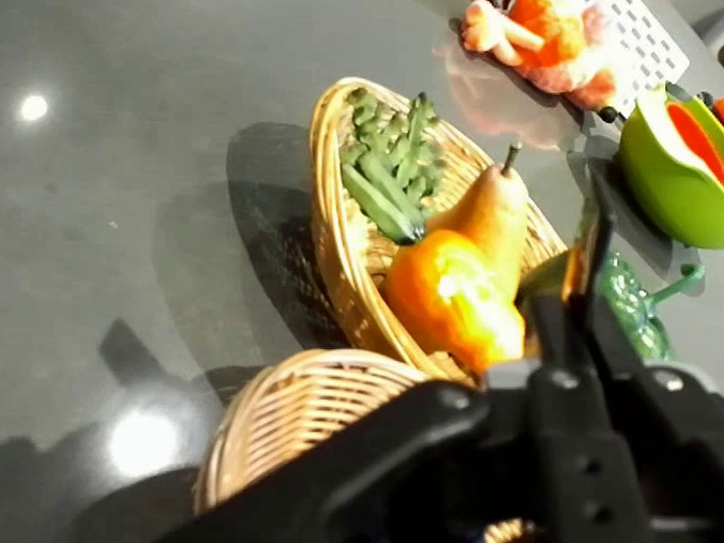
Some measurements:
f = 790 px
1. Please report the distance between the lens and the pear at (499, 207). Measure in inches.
Roughly 13.5 in.
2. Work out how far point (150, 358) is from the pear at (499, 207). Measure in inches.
Roughly 6.2 in.
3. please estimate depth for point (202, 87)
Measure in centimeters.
Roughly 41.5 cm.
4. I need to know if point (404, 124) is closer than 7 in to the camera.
No.
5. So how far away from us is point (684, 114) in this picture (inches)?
Roughly 30.0 in.
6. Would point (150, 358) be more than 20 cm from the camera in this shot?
Yes.
